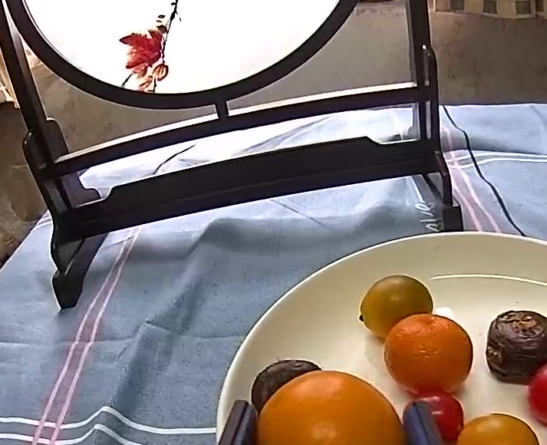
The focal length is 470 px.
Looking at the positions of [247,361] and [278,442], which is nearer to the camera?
[278,442]

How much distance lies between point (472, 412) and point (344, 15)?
0.999 feet

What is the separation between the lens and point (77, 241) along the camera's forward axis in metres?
0.43

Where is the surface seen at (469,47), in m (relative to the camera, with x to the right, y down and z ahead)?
(0.436, -0.423, 0.976)

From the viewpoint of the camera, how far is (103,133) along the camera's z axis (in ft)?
3.80

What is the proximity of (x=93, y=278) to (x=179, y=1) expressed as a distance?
0.25m

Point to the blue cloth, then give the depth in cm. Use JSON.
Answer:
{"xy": [11, 344], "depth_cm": 34.5}

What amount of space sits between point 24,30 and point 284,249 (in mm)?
291

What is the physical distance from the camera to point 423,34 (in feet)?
1.13

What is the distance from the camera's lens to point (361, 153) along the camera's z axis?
40.2 cm

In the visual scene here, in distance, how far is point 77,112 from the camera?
1136mm

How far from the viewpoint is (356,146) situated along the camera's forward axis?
1.317 feet

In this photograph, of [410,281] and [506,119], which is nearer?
[410,281]

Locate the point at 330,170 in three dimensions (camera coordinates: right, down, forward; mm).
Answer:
(48, -45, 407)

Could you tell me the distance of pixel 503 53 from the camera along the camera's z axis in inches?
37.97

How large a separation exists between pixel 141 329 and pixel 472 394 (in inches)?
8.53

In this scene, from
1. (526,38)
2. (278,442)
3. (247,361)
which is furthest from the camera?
(526,38)

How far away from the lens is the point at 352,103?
379 millimetres

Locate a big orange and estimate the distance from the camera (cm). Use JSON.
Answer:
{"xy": [330, 441], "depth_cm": 9.6}
